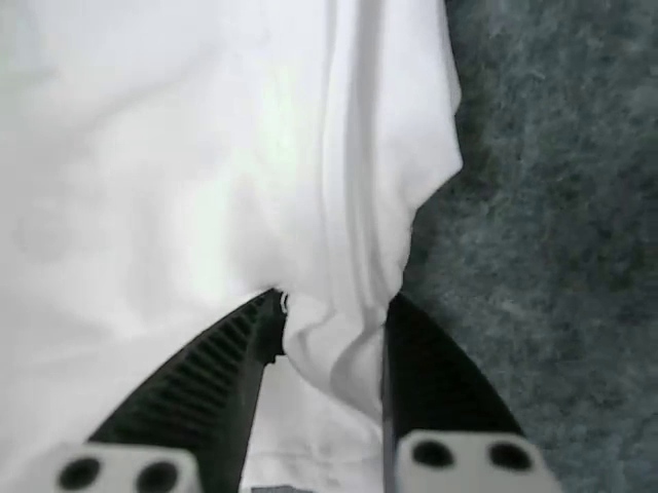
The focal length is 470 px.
the white shirt at column 207, row 154 to the spot at pixel column 90, row 211 straight line (mm) = 34
the white shirt at column 207, row 154 depth (from camera) (mm) = 110
lens-to-spot at pixel column 593, row 86 distance (mm) = 104
nearer to lens (the spot at pixel column 90, row 211 / the spot at pixel column 399, row 385) = spot at pixel column 399, row 385
distance camera to the spot at pixel column 68, row 134 (mm) = 111
range to the spot at pixel column 80, row 238 (mm) = 120
real distance the spot at pixel column 644, row 198 to the spot at pixel column 80, row 238 (mm) = 139
